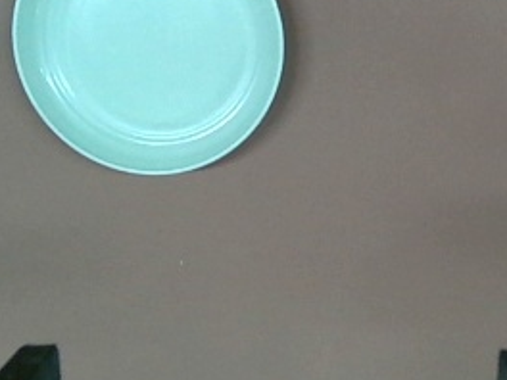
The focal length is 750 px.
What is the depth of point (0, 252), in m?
0.606
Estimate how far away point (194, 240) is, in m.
0.600
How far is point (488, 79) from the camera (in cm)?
56.8
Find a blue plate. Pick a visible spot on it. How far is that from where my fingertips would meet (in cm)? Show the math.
Where the fingertips would meet: pixel (286, 367), depth ≈ 16.4 cm
Blue plate: pixel (148, 27), depth ≈ 55.9 cm
Ahead = object depth - fingertip depth = 55.9 - 16.4 = 39.5 cm
Right of the fingertips ≈ -12.9 cm
Down from the fingertips ≈ -11.2 cm
Straight-line distance = sqrt(ahead^2 + right^2 + down^2) = sqrt(39.5^2 + (-12.9)^2 + (-11.2)^2) = 43.0 cm
